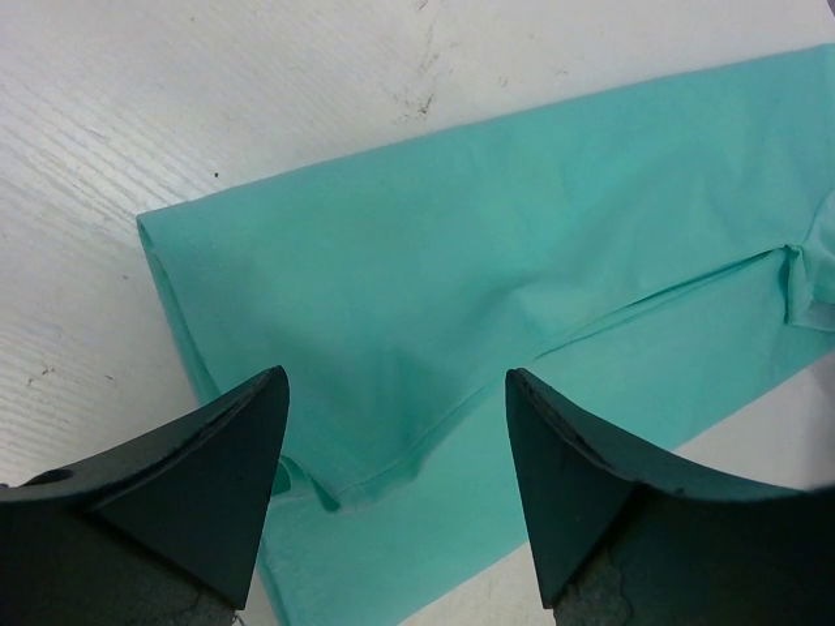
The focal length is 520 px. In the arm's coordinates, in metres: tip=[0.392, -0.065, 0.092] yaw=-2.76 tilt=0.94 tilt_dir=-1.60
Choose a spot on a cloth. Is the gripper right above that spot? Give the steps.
Cloth: at (628, 244)
Spot straight below the gripper: (321, 352)
Offset right in the image ~ 0.177 m
Offset up in the image ~ 0.054 m
Image right, in the arm's axes = (cos(yaw), sin(yaw)) = (cos(-2.76), sin(-2.76)) = (-0.928, -0.372)
Image up, in the arm's axes = (-sin(yaw), cos(yaw)) = (0.372, -0.928)
Move = offset right * image right + offset up * image up = 0.177 * (-0.928, -0.372) + 0.054 * (0.372, -0.928) = (-0.144, -0.116) m
Goal = tip + move = (0.392, -0.065) + (-0.144, -0.116) = (0.248, -0.181) m
Distance to move = sqrt((-0.144)**2 + (-0.116)**2) = 0.185 m
Lined up (within 0.02 m)? 0.185 >= 0.02, so no
